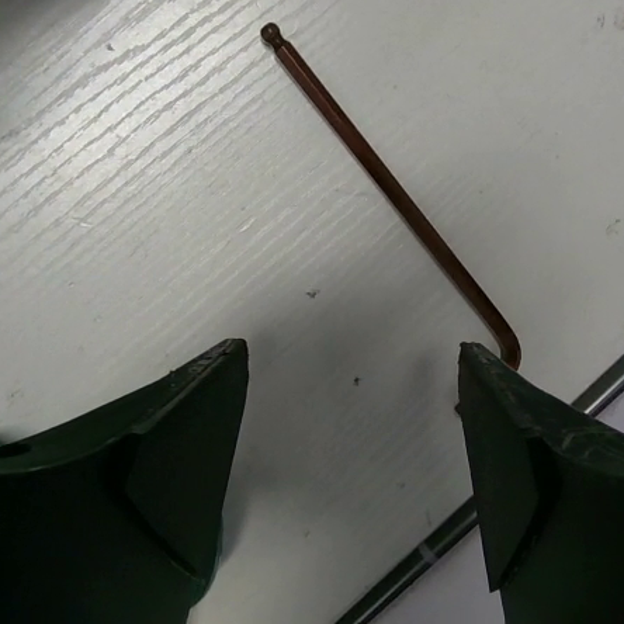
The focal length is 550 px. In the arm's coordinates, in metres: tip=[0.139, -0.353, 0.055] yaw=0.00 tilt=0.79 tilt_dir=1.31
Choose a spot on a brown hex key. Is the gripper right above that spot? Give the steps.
Brown hex key: pixel (395, 196)
Where the gripper would land: (326, 327)
Error right in the image ≈ 0.023 m
Error up in the image ≈ 0.044 m
Image right, in the arm's axes = (cos(yaw), sin(yaw)) = (cos(0.00), sin(0.00)) = (1.000, 0.000)
Image up, in the arm's axes = (-sin(yaw), cos(yaw)) = (0.000, 1.000)
Move = error right * image right + error up * image up = 0.023 * (1.000, 0.000) + 0.044 * (0.000, 1.000) = (0.023, 0.044) m
Target = tip + move = (0.139, -0.353) + (0.023, 0.044) = (0.162, -0.309) m
Length of the move = sqrt(0.023^2 + 0.044^2) = 0.050 m
Lined up (within 0.02 m)? 0.050 >= 0.02, so no
